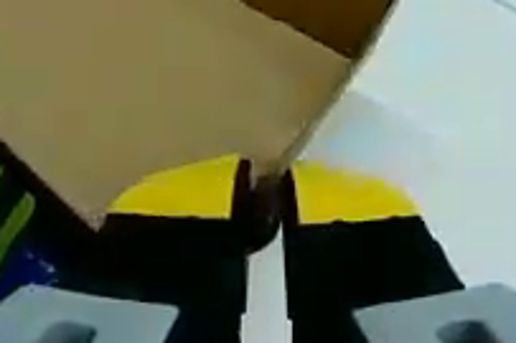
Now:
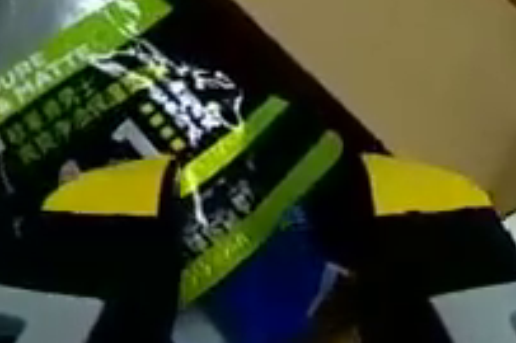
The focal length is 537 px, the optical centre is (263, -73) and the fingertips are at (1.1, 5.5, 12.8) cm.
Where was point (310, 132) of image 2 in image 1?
[14, 195]
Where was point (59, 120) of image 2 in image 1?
out of view
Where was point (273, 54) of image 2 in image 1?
out of view
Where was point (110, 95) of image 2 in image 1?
out of view
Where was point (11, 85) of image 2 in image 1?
out of view
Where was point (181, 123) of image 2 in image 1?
out of view
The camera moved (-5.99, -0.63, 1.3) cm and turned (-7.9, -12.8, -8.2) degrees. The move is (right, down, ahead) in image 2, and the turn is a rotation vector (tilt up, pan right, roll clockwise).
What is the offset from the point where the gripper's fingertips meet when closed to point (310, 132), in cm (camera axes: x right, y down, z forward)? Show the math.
Same point in image 1: (14, 195)
Lens distortion: too large to triangulate
Depth by eye ~ 13.5 cm
Right of the camera ~ 1.3 cm
Down from the camera ~ 5.5 cm
From the fingertips = (right, down, depth) - fingertips = (1.3, 5.5, 13.5) - (1.1, 5.5, 12.8) = (0.2, 0.0, 0.7) cm
Between the fingers? maybe
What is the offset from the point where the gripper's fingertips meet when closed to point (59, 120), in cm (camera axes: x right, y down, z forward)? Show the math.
Same point in image 1: out of view, so can't triangulate
Depth by eye ~ 14.3 cm
Right of the camera ~ -6.0 cm
Down from the camera ~ 5.7 cm
From the fingertips = (right, down, depth) - fingertips = (-6.0, 5.7, 14.3) - (1.1, 5.5, 12.8) = (-7.1, 0.2, 1.5) cm
Between the fingers? no
